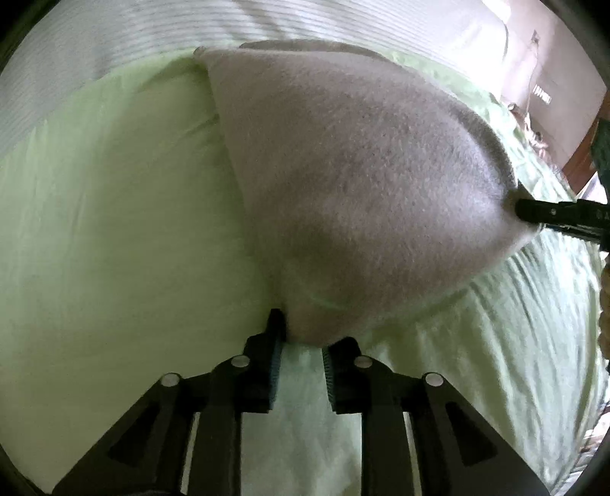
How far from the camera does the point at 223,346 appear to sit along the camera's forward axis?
108mm

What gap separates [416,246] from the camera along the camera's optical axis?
97 millimetres

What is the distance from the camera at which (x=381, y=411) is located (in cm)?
5.3

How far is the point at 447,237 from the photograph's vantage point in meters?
0.101

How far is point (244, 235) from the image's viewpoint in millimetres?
133

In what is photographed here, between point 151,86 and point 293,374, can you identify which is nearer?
point 293,374

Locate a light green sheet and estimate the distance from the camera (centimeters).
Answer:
[114, 229], 12.3 centimeters

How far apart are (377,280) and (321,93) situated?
113 millimetres

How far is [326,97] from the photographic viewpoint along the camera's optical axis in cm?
11.8

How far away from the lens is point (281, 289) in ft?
0.365

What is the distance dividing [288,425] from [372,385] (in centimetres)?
6.1

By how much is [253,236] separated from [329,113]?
0.272ft

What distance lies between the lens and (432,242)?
3.90 inches

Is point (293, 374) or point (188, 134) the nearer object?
point (293, 374)

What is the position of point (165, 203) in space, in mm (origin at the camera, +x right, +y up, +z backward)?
(-89, 35, -135)

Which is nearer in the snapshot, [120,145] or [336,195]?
[336,195]

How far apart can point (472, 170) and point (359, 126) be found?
0.088 meters

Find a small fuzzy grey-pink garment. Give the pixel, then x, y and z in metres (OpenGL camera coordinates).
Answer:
[355, 179], at (0.025, 0.035, -0.104)

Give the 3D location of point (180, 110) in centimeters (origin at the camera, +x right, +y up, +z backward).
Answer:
(-11.2, 13.5, -16.8)
